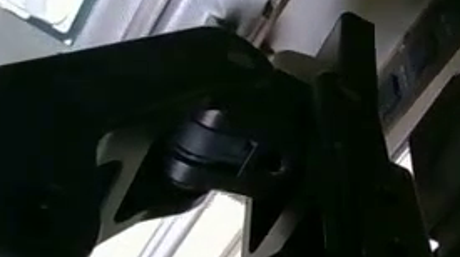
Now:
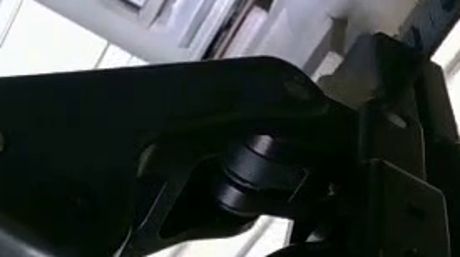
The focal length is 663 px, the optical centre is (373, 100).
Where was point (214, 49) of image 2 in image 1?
hidden
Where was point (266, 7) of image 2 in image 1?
hidden
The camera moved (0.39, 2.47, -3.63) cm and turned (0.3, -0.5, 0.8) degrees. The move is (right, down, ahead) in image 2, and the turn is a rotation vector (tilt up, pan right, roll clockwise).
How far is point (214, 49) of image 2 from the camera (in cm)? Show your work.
Match in image 1: hidden, so can't triangulate
Depth by eye ≈ 20.9 cm
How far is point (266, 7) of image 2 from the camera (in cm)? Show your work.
Match in image 1: hidden, so can't triangulate
Depth by eye ≈ 20.7 cm
